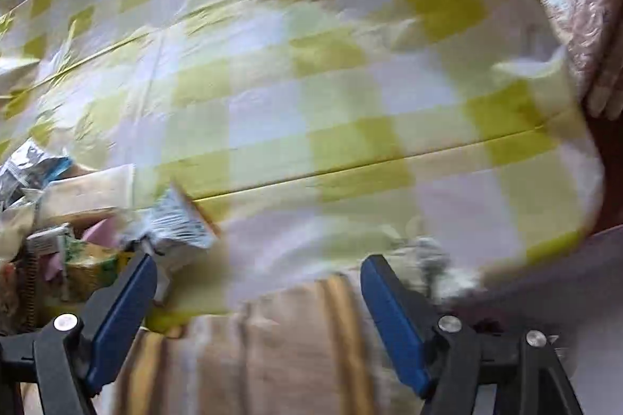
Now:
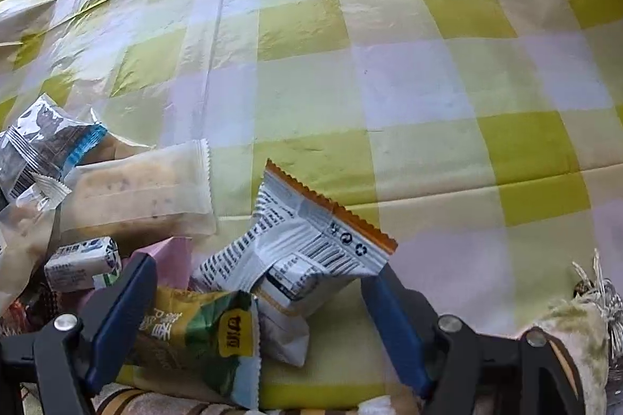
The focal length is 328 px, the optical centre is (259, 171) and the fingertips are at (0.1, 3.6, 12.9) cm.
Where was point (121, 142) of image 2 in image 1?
[81, 168]
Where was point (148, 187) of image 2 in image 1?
[94, 192]
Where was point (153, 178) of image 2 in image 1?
[98, 187]
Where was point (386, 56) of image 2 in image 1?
[254, 97]
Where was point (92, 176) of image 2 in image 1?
[60, 187]
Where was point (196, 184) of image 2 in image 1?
[124, 190]
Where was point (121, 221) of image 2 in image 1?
[76, 212]
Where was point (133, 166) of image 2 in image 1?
[87, 181]
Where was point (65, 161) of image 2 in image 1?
[44, 180]
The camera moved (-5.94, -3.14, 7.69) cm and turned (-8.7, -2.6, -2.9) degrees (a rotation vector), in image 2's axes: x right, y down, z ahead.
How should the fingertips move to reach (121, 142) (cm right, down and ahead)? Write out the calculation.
Same point in image 1: (81, 168)
Lens distortion: noticeable, but triangulation still works here
Without the rotation = (81, 168) rotated by (8.7, 2.6, 2.9) degrees = (99, 110)
Disparity in y = 110 - 142 = -32 px
Pixels from centre = 110 - 171 = -61 px
Depth = (focal length * move down - pixels from centre * move ahead) / disparity = (328 * (-3.14) - (-61) * 7.69) / (-32) = (-1029.92 - (-469.09)) / (-32) = -560.83 / (-32) = 17.5 cm
Right of the camera: about -7.9 cm
Down from the camera: about -1.7 cm
From the fingertips = (right, down, depth) - fingertips = (-7.9, -1.7, 17.5) - (0.1, 3.6, 12.9) = (-8.0, -5.3, 4.6) cm
Between the fingers? no
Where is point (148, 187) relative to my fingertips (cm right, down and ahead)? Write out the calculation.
Same point in image 1: (94, 192)
Lens distortion: noticeable, but triangulation still works here
Without the rotation = (94, 192) rotated by (8.7, 2.6, 2.9) degrees = (112, 134)
Disparity in y = 134 - 187 = -53 px
Pixels from centre = 134 - 171 = -37 px
Depth = (focal length * move down - pixels from centre * move ahead) / disparity = (328 * (-3.14) - (-37) * 7.69) / (-53) = (-1029.92 - (-284.53)) / (-53) = -745.39 / (-53) = 14.1 cm
Right of the camera: about -5.0 cm
Down from the camera: about 0.7 cm
From the fingertips = (right, down, depth) - fingertips = (-5.0, 0.7, 14.1) - (0.1, 3.6, 12.9) = (-5.1, -2.9, 1.2) cm
Between the fingers? no
